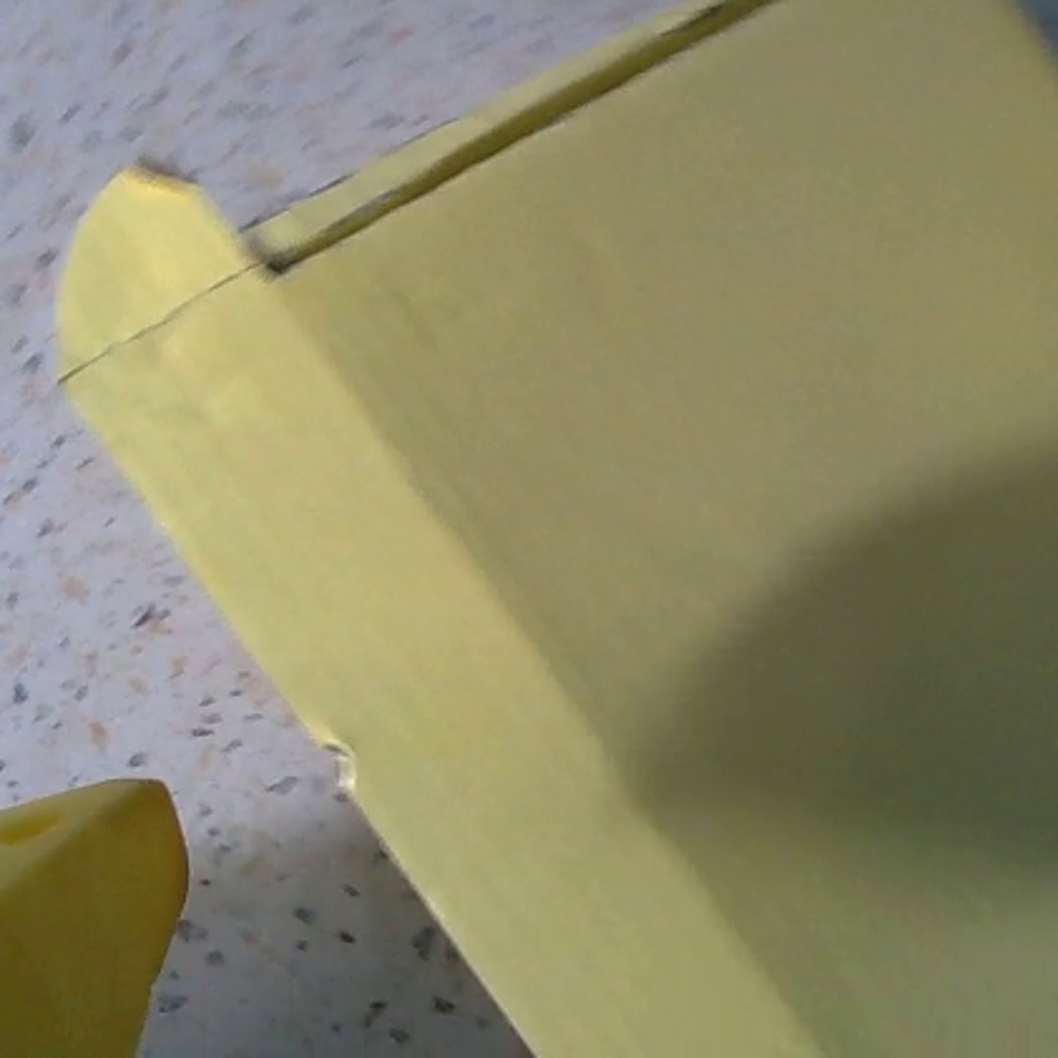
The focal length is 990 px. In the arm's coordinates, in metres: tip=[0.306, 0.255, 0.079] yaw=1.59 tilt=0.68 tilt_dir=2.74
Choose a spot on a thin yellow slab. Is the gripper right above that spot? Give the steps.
Thin yellow slab: at (740, 468)
Spot straight below the gripper: (559, 772)
Error right in the picture ≈ 0.027 m
Error up in the picture ≈ 0.041 m
Picture right, in the arm's axes = (cos(yaw), sin(yaw)) = (cos(1.59), sin(1.59)) = (-0.019, 1.000)
Picture up, in the arm's axes = (-sin(yaw), cos(yaw)) = (-1.000, -0.019)
Move = error right * picture right + error up * picture up = 0.027 * (-0.019, 1.000) + 0.041 * (-1.000, -0.019) = (-0.042, 0.026) m
Goal = tip + move = (0.306, 0.255) + (-0.042, 0.026) = (0.264, 0.281) m
Distance to move = sqrt((-0.042)^2 + 0.026^2) = 0.049 m
Lined up (within 0.02 m)? 0.049 >= 0.02, so no
